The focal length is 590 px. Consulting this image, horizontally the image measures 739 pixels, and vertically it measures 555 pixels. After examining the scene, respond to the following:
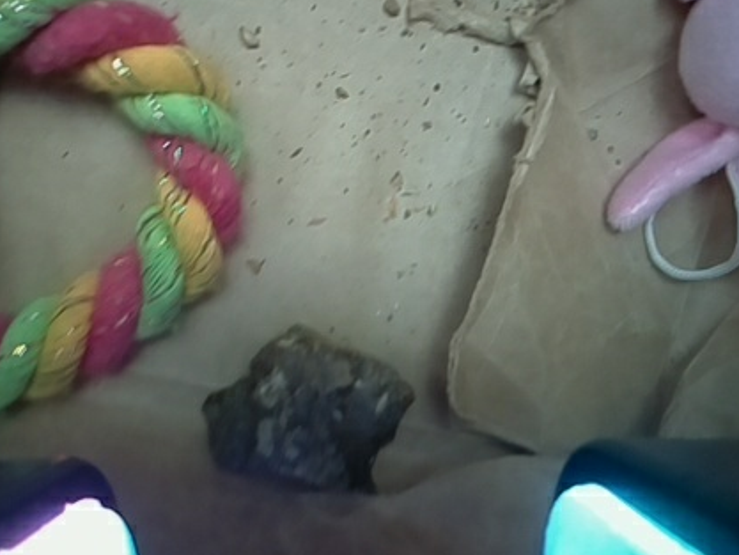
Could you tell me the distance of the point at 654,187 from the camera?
5.24 inches

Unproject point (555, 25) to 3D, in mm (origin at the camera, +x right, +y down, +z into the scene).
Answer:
(41, -55, 129)

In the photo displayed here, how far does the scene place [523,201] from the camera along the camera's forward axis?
5.11 inches

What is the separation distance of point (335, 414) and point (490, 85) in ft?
0.27

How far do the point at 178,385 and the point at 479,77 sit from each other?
0.10 meters

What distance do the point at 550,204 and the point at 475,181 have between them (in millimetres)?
17

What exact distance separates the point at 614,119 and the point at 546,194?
2.7 cm

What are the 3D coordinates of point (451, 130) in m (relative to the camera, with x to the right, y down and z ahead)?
(0.019, -0.033, 0.135)

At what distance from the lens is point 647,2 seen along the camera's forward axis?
0.13 m

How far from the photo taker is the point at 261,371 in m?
0.11

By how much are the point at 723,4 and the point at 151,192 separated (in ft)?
0.40

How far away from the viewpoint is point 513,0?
0.439 ft

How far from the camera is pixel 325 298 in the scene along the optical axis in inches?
5.19

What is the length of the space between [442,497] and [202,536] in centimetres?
5.4

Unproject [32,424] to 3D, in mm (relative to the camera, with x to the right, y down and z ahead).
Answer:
(-69, 30, 113)

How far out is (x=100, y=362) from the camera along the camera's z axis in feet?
0.38

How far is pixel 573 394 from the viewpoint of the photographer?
5.43 inches

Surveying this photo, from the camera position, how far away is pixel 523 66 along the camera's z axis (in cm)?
13.5
